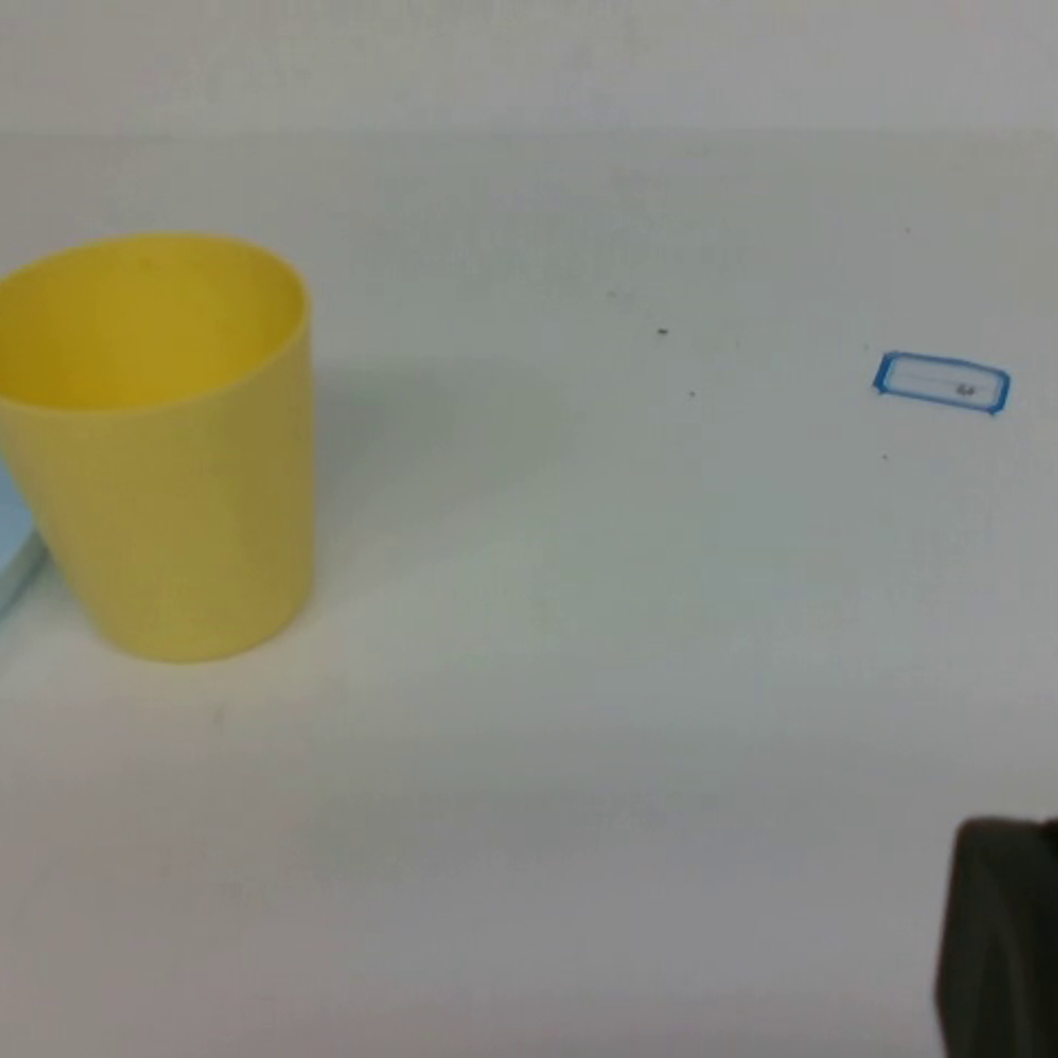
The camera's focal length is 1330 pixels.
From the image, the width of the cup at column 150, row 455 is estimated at 6.7 centimeters.
